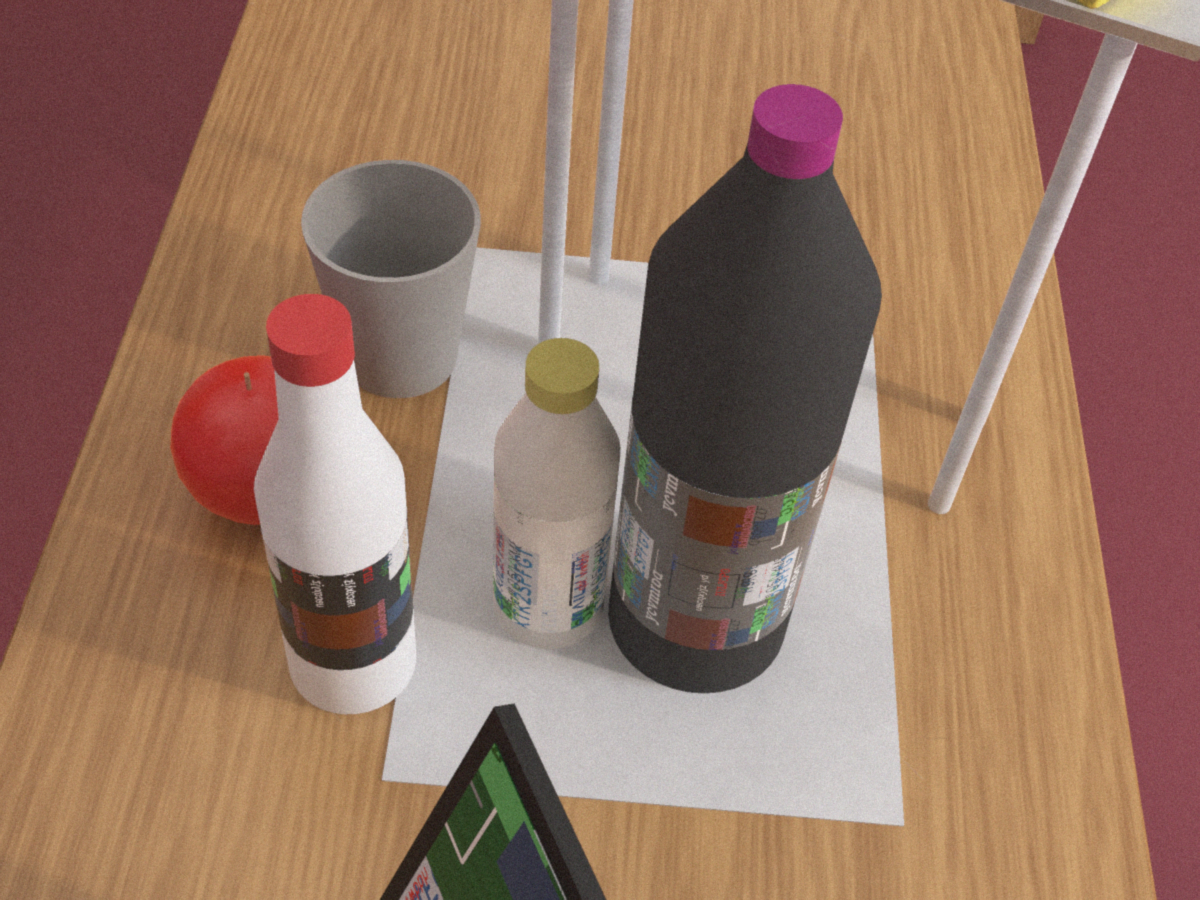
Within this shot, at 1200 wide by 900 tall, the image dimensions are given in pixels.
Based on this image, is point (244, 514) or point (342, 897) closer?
point (342, 897)

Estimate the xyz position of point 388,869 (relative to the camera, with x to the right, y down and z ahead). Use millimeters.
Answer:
(-92, 182, 661)

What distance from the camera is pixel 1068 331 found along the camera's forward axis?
1824mm

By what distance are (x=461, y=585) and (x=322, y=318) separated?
0.24 m

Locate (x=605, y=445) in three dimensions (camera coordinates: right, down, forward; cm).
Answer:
(0.2, -0.2, 64.0)

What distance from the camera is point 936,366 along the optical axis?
86.5 cm

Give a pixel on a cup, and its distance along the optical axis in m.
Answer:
(395,242), 0.826 m

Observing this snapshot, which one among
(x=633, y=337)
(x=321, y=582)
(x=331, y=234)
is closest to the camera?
(x=321, y=582)

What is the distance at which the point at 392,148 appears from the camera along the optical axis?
95.4 cm

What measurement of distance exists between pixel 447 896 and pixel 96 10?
1.86 m

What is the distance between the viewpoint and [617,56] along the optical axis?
0.76 m

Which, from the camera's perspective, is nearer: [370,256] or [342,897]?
[342,897]

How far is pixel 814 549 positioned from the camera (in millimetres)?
779

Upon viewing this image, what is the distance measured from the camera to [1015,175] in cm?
97.3

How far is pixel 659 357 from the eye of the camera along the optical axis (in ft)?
1.87

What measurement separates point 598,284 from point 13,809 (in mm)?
423

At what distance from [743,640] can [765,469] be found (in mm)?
129

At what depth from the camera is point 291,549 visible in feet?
1.99
